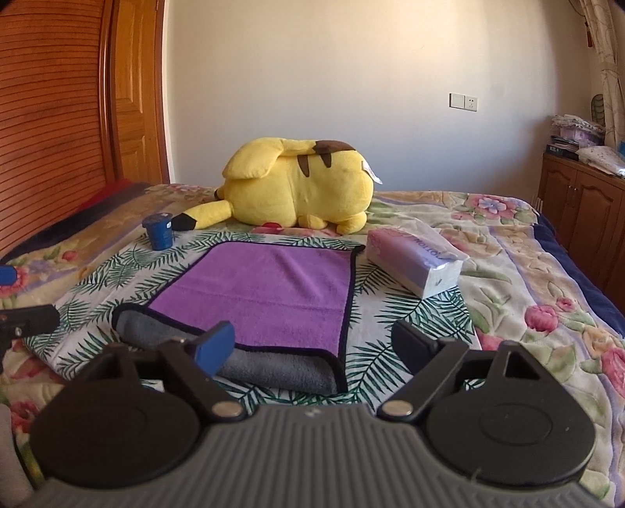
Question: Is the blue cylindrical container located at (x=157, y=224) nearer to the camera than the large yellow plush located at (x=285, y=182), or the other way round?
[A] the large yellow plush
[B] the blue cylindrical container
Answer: [B]

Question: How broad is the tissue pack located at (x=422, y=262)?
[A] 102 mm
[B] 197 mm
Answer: [A]

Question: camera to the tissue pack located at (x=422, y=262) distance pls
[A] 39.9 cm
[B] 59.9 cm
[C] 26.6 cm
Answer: [A]

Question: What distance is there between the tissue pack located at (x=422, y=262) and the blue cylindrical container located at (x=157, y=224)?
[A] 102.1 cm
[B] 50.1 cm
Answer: [B]

